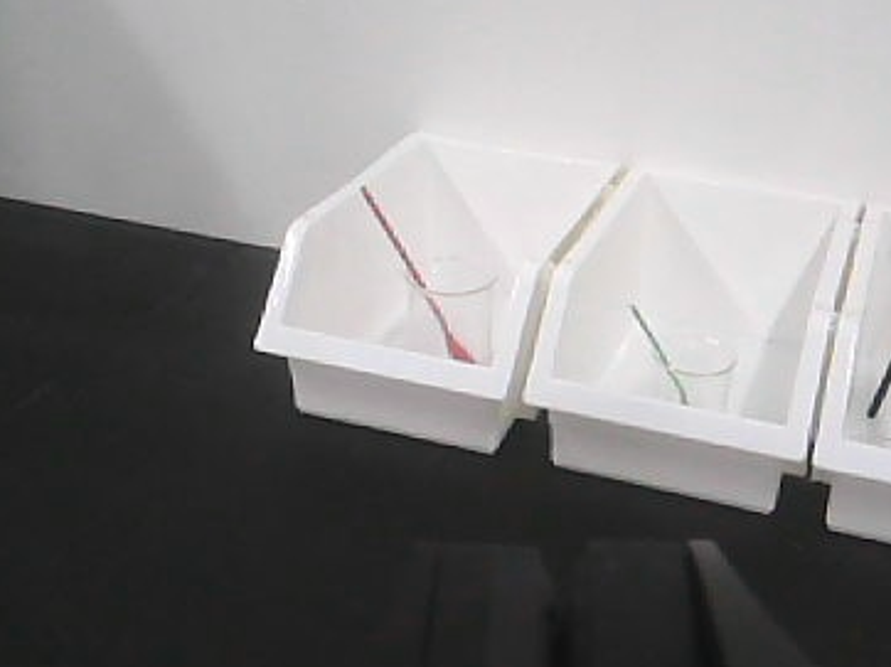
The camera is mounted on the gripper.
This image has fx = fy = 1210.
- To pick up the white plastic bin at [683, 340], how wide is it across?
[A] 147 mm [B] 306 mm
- A
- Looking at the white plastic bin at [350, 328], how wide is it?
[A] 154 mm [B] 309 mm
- A
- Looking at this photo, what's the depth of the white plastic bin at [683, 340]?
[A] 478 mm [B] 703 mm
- B
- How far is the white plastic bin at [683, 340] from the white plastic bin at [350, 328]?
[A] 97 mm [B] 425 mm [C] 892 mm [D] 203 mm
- D
